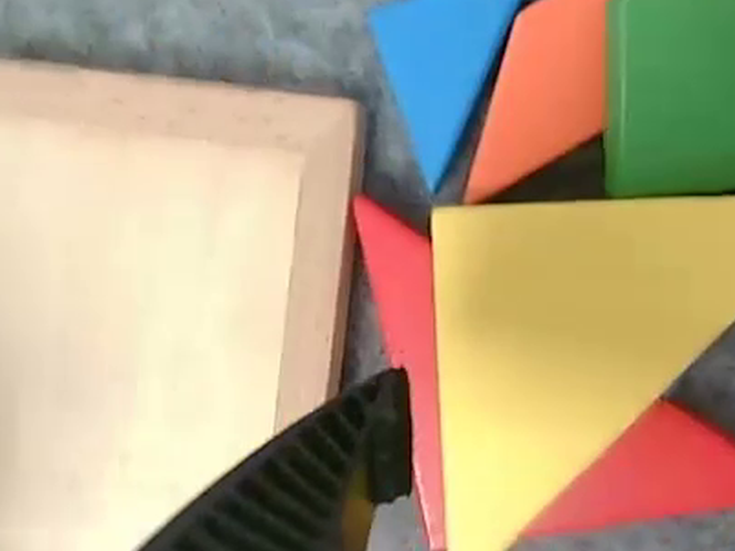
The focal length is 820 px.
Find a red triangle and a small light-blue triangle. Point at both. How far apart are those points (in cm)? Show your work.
Red triangle: at (671, 465), depth ≈ 14.7 cm
Small light-blue triangle: at (441, 35), depth ≈ 14.8 cm
Difference across the image ≈ 8.7 cm
Depth difference = 14.8 - 14.7 = 0.1 cm
Total distance = √(difference across the image² + depth difference²) = √(8.7² + 0.1²) = 8.7 cm
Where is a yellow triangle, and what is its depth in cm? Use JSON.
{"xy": [575, 306], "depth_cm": 13.6}
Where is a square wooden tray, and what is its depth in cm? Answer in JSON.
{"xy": [112, 251], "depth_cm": 16.8}
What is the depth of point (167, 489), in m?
0.174
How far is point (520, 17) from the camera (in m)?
0.147
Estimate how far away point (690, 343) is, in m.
0.135
